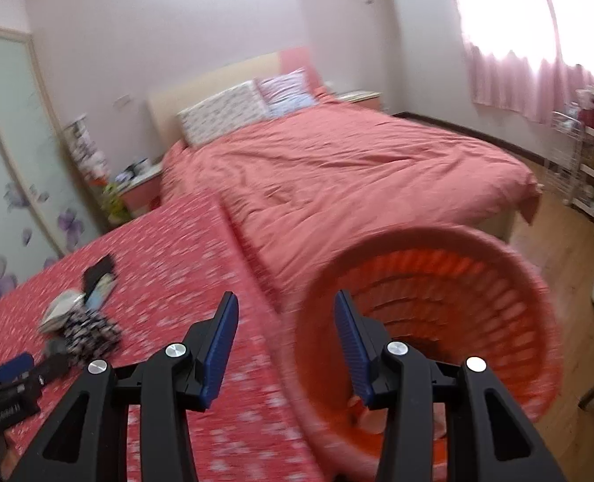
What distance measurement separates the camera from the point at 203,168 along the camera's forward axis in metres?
1.46

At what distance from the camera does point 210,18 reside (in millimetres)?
1624

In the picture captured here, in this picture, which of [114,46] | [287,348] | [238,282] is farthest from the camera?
[114,46]

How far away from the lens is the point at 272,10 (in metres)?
1.76

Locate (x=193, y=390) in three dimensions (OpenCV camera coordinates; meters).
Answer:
(-0.028, 0.041, 0.063)

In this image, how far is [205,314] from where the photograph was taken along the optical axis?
269mm

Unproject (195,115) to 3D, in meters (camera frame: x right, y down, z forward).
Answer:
(-0.776, -0.957, 1.829)

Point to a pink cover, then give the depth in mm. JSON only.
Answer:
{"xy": [355, 172], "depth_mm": 986}

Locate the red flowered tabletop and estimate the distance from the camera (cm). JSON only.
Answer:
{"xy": [182, 278], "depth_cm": 32.2}

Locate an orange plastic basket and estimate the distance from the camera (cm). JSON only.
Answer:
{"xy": [430, 318], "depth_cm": 36.8}

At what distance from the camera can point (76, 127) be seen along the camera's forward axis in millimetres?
1517

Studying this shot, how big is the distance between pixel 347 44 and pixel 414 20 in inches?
30.94

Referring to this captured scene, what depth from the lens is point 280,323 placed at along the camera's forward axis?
25.2 cm

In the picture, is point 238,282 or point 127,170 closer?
point 238,282

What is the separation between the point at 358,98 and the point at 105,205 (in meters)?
2.38

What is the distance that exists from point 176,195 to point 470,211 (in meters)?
1.29

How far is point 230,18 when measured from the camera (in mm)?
1682

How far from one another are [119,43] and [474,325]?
2.65 metres

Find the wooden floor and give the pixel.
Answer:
(567, 261)

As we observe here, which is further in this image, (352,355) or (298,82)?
(298,82)

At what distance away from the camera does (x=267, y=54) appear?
75.92 inches
